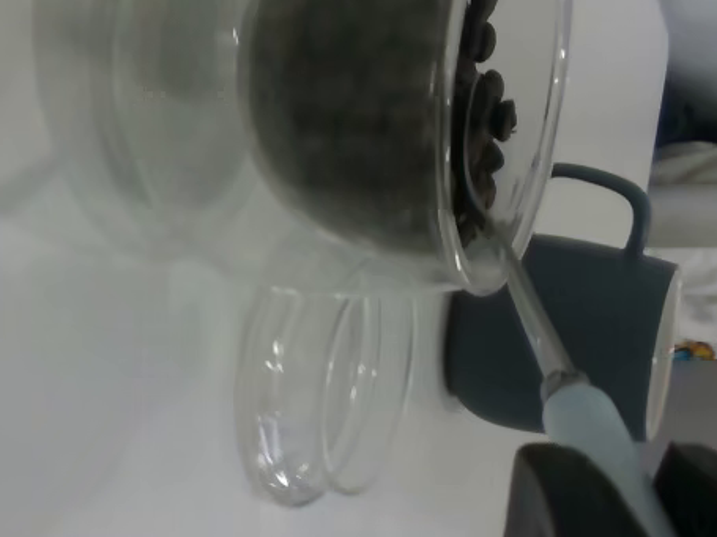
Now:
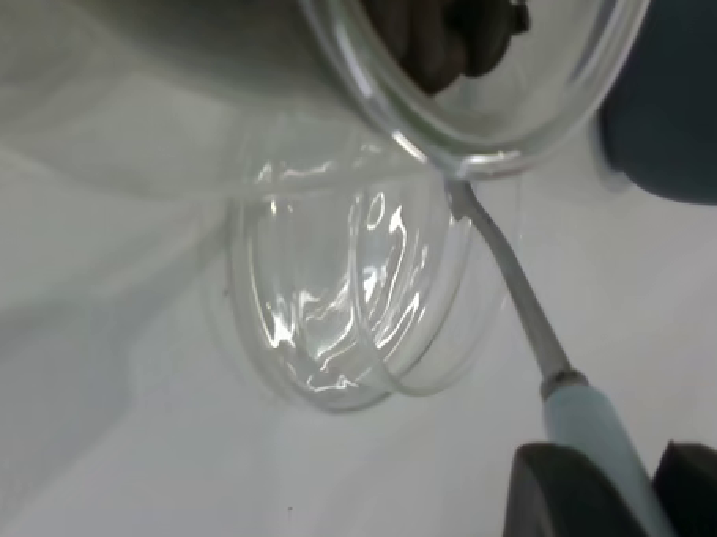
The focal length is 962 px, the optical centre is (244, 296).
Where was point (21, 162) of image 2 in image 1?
[156, 274]
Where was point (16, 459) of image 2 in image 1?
[107, 468]
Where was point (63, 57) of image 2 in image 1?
[189, 217]
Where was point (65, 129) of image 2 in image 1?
[179, 261]
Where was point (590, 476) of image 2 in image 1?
on the gripper
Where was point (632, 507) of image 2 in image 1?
on the gripper
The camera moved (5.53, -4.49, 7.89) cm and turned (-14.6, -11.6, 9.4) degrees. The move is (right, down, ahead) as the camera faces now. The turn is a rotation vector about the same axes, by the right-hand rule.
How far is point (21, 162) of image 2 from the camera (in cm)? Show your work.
Match in image 1: (156, 274)
Lens distortion: small
Without the rotation = (156, 274) rotated by (14.6, 11.6, -9.4) degrees = (329, 21)
Parallax in x = 329 − 21 = 308 px
Pixels from centre = 329 − 244 = 85 px
Depth = (focal length × move right − pixels from centre × move ahead) / parallax = (962 × 5.53 − 85 × 7.89) / 308 = (5319.86 − 670.65) / 308 = 4649.21 / 308 = 15.1 cm
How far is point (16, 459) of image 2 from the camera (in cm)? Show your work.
Match in image 1: (107, 468)
Lens distortion: small
Without the rotation = (107, 468) rotated by (14.6, 11.6, -9.4) degrees = (313, 225)
Parallax in x = 313 − 16 = 297 px
Pixels from centre = 313 − 244 = 69 px
Depth = (focal length × move right − pixels from centre × move ahead) / parallax = (962 × 5.53 − 69 × 7.89) / 297 = (5319.86 − 544.41) / 297 = 4775.45 / 297 = 16.1 cm
